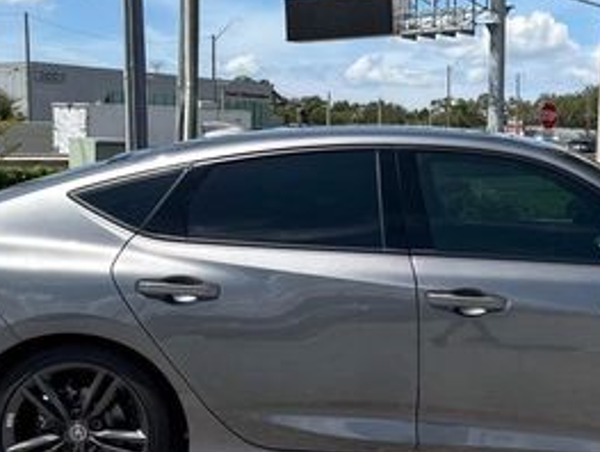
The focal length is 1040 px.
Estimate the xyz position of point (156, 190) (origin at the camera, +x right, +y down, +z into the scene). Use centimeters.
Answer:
(-55, -14, 416)

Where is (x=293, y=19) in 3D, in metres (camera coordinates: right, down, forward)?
(-0.23, -7.76, 39.07)

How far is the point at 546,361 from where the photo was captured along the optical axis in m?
3.67

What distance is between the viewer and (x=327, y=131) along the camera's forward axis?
420 cm

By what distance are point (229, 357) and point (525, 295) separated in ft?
3.64

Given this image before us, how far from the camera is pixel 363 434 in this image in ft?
12.6

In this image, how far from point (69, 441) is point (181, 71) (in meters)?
15.1

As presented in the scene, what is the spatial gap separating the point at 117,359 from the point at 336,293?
34.0 inches

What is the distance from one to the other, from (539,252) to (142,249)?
58.8 inches

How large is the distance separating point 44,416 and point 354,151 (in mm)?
1527

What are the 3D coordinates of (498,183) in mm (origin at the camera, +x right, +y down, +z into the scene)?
(764, -162, 3936)

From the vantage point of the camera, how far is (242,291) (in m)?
3.89

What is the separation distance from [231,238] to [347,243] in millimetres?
447

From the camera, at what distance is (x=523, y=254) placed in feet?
12.4

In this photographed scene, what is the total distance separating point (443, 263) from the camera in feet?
12.4

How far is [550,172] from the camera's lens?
3.91m

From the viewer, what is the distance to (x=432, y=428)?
12.4ft

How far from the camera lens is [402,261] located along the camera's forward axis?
383 centimetres
